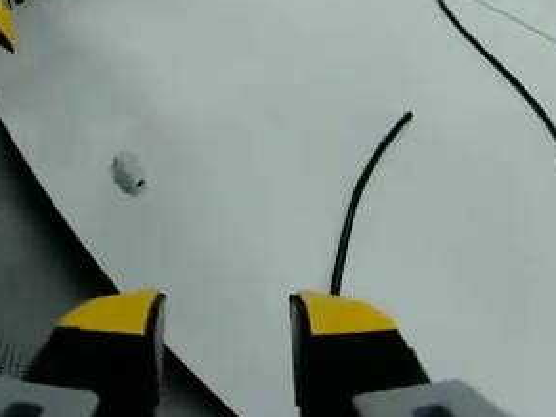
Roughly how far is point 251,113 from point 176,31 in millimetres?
164

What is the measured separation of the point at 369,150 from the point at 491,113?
0.143m

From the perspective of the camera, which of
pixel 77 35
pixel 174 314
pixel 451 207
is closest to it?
pixel 174 314

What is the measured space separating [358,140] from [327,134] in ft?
0.089

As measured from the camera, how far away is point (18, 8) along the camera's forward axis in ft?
1.568

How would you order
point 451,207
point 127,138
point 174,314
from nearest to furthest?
point 174,314 → point 451,207 → point 127,138

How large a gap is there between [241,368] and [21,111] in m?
0.342

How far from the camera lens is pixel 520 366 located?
23.9 cm

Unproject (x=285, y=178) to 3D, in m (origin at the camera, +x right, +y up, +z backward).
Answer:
(0.006, 0.024, -0.323)

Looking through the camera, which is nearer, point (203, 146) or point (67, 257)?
point (67, 257)

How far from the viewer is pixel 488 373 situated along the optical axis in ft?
0.784

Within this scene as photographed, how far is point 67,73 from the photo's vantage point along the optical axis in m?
0.392

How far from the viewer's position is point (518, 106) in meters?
0.361

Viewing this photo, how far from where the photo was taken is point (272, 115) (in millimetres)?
357

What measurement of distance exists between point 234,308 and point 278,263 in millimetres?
45

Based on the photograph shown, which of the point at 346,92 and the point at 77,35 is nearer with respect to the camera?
the point at 346,92

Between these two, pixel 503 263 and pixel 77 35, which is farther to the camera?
pixel 77 35

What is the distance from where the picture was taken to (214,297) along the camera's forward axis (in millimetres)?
274

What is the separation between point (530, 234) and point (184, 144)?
307mm

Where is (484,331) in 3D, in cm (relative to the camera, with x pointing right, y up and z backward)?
(14.7, -9.5, -25.5)

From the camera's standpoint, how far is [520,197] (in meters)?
0.307

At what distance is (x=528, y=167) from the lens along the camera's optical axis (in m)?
0.322

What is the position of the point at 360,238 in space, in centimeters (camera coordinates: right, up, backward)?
(6.0, -2.3, -29.6)
